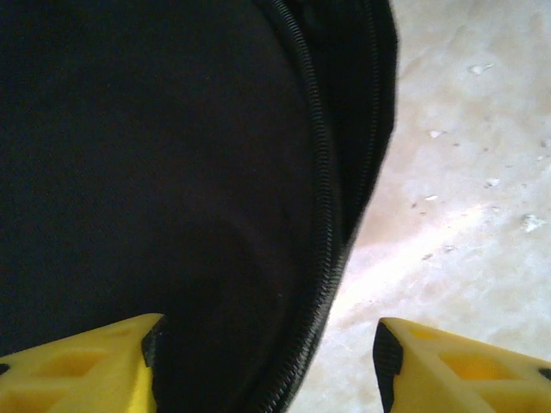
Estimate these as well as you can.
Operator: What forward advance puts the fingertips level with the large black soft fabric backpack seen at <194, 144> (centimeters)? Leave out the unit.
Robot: 3.8
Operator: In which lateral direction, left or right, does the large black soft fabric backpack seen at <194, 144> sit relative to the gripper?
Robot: left
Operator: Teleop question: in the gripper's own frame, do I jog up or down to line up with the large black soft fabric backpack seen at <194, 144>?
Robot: up
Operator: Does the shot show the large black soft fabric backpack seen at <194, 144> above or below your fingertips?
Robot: above
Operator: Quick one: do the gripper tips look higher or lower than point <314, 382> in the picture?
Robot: higher
